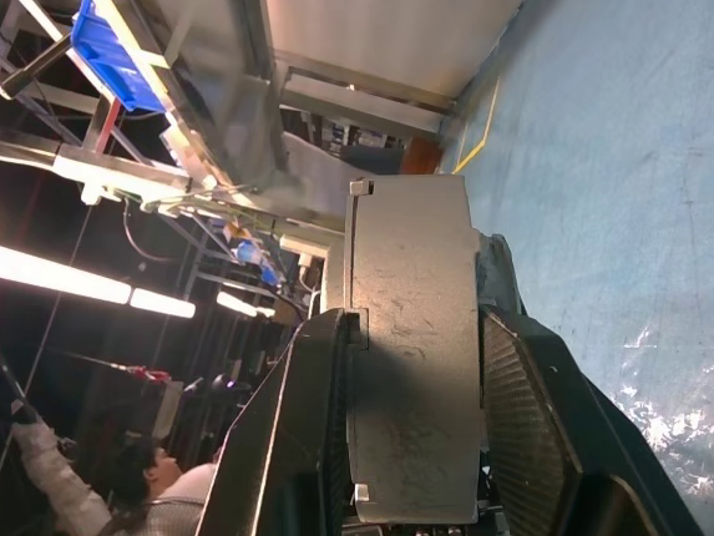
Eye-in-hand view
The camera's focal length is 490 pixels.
the spot at pixel (689, 434) distance from viewpoint (cm): 20.0
deeper object, the spot at pixel (522, 202) vs the spot at pixel (457, 448): spot at pixel (522, 202)
the spot at pixel (514, 470) camera distance (cm): 7.5
the spot at pixel (694, 57) camera depth (cm): 27.2
the spot at pixel (393, 322) depth (cm): 9.4
distance camera to the spot at pixel (664, 314) (cm): 23.4
distance between the spot at pixel (522, 202) and the spot at pixel (689, 434) (cm): 30.6
